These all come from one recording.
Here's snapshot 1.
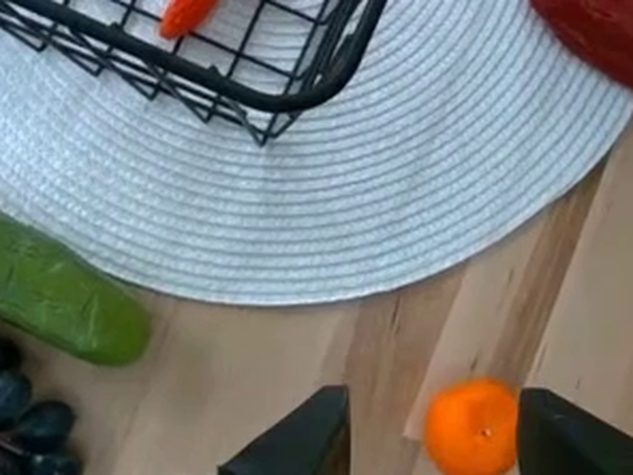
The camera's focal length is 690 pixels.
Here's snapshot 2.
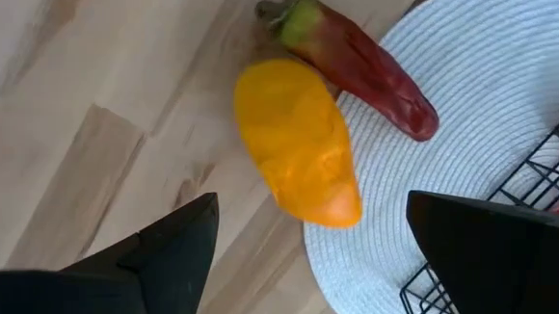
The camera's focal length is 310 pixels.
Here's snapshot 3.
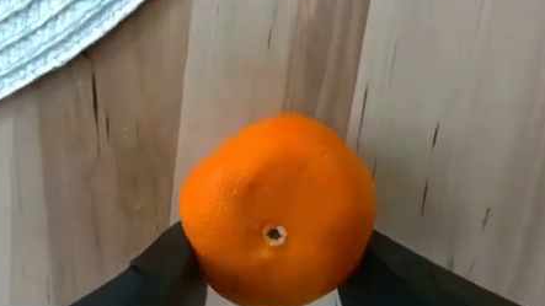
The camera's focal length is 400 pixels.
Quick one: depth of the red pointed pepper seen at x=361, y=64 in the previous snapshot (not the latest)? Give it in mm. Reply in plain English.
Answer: The z-distance from the camera to the red pointed pepper seen at x=361, y=64 in the previous snapshot (not the latest) is 183 millimetres.
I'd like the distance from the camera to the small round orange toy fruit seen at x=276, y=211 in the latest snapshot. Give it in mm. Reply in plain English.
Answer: Seen from the camera, the small round orange toy fruit seen at x=276, y=211 in the latest snapshot lies at a depth of 79 millimetres.
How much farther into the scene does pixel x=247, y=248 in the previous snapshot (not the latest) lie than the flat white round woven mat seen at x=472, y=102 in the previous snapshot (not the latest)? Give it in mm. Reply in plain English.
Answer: Relative to the camera, pixel x=247, y=248 in the previous snapshot (not the latest) is deeper than the flat white round woven mat seen at x=472, y=102 in the previous snapshot (not the latest) by 35 millimetres.
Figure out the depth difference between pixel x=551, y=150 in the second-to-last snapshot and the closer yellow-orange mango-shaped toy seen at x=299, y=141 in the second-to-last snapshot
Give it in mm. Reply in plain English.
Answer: With the yellow-orange mango-shaped toy seen at x=299, y=141 in the second-to-last snapshot set to zero depth, pixel x=551, y=150 in the second-to-last snapshot sits at 74 millimetres.
